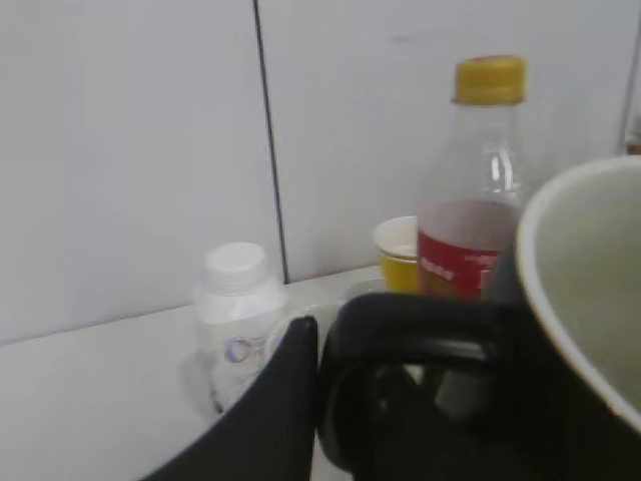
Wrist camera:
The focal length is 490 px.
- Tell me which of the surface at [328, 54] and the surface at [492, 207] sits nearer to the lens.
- The surface at [492, 207]
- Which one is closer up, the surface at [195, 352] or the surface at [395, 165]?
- The surface at [195, 352]
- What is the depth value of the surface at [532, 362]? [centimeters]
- 8.3 cm
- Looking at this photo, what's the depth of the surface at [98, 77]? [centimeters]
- 39.4 cm
